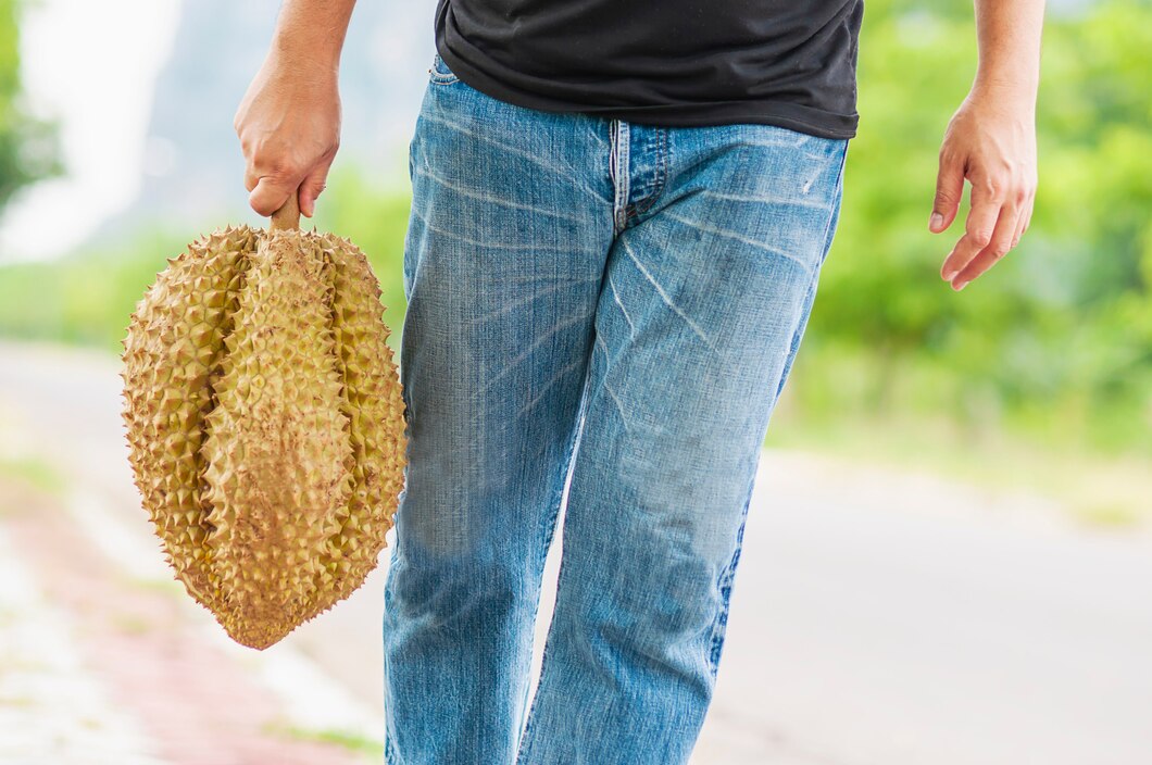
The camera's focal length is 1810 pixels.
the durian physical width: 0.24 metres.
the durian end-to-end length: 0.35 metres.
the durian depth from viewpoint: 1.49 metres.
